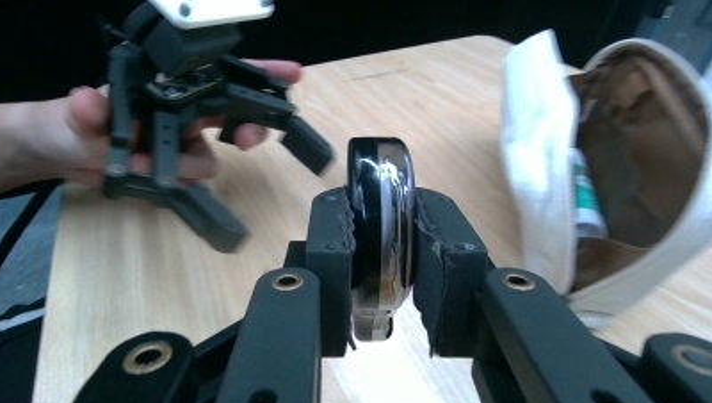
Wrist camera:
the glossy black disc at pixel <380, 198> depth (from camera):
0.092 meters
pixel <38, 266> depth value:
1.074 meters
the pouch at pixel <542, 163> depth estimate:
0.178 meters
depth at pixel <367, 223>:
0.092 meters
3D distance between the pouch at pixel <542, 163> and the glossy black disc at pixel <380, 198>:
0.118 meters
